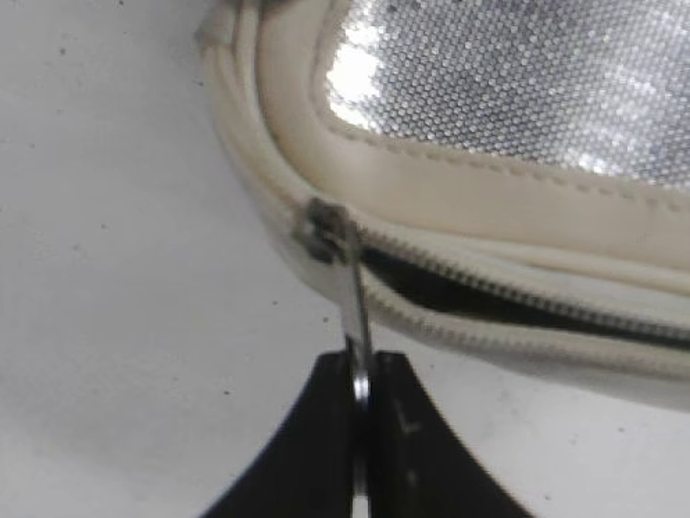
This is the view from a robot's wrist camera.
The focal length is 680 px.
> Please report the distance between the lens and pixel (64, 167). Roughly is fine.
around 25 centimetres
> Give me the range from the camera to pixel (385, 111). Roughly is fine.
around 11 centimetres
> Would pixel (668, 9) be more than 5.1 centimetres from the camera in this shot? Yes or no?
yes
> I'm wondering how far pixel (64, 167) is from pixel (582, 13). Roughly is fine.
around 21 centimetres
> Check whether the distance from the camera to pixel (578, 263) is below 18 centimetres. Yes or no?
yes
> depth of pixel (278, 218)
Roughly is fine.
around 11 centimetres
